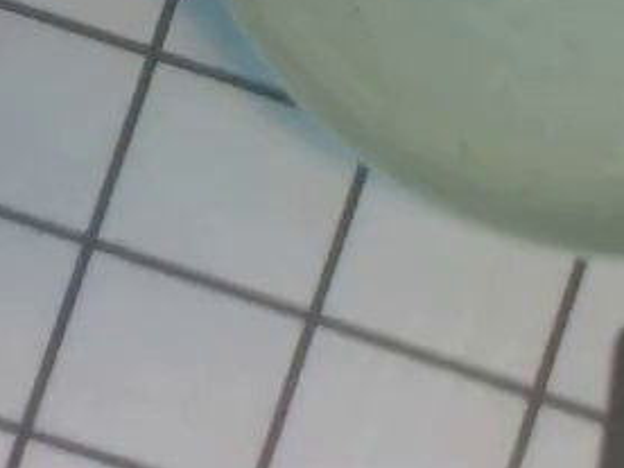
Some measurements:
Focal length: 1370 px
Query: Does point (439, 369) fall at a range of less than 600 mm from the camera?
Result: yes
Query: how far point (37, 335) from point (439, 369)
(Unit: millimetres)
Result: 85
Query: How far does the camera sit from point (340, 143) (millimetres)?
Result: 272
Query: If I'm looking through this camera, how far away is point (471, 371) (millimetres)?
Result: 294
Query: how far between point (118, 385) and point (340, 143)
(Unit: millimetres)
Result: 69
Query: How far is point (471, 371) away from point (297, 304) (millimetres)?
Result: 39
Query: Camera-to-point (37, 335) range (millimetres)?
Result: 283
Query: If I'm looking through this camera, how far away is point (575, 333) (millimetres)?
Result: 296
